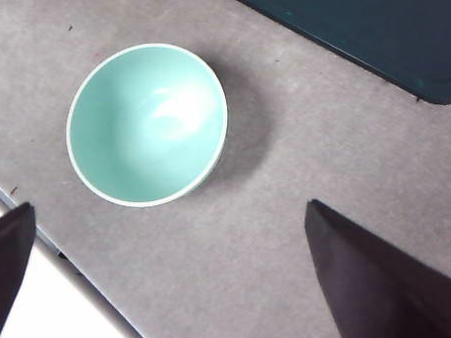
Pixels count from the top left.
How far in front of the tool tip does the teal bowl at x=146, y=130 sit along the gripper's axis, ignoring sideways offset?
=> 9.2 inches
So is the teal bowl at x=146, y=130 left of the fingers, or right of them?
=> Left
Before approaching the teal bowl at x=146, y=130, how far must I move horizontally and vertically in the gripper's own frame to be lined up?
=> Left 0.8 inches; down 3.1 inches
